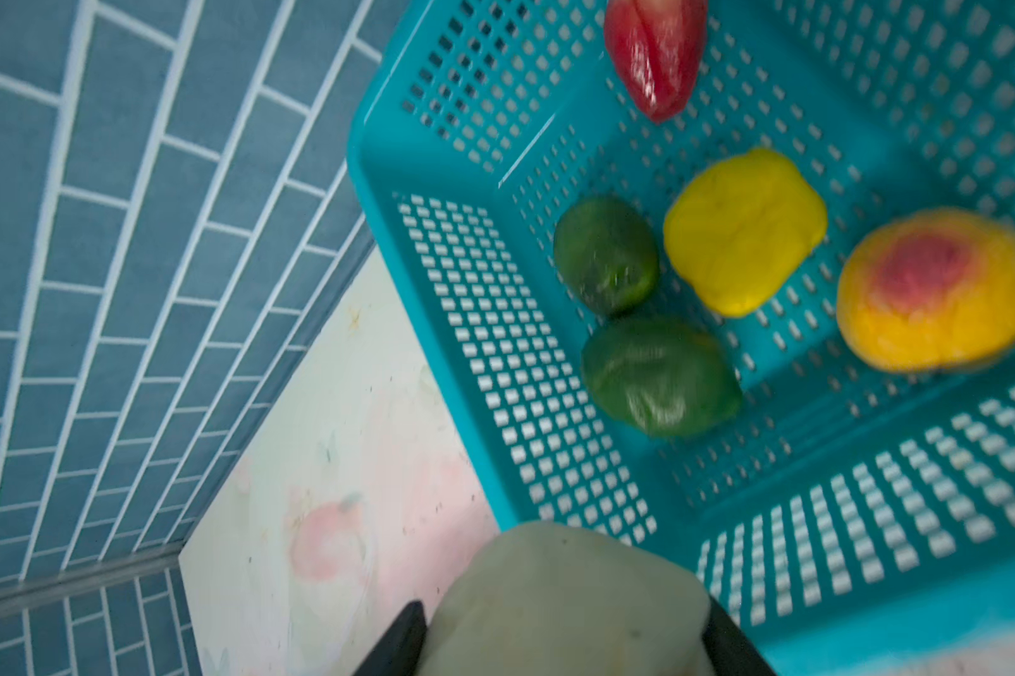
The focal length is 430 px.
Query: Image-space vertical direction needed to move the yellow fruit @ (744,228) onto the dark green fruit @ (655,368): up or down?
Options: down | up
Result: down
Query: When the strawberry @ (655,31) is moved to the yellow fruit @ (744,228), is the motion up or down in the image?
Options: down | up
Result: down
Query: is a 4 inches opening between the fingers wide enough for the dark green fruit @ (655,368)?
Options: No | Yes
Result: Yes
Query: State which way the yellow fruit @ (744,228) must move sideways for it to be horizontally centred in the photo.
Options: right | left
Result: left
